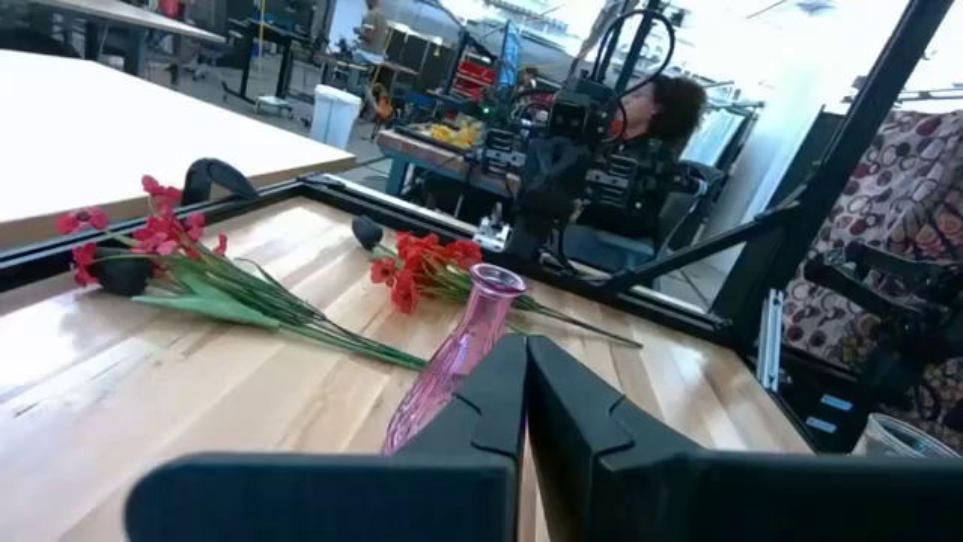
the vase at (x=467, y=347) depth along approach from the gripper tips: 5.4 inches
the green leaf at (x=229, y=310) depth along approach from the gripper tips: 10.9 inches
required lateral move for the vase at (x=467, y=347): left
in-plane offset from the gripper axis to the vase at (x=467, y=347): left by 0.8 inches, then down by 2.8 inches
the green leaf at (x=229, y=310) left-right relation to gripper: left
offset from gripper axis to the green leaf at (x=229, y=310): left by 8.9 inches, then down by 4.4 inches
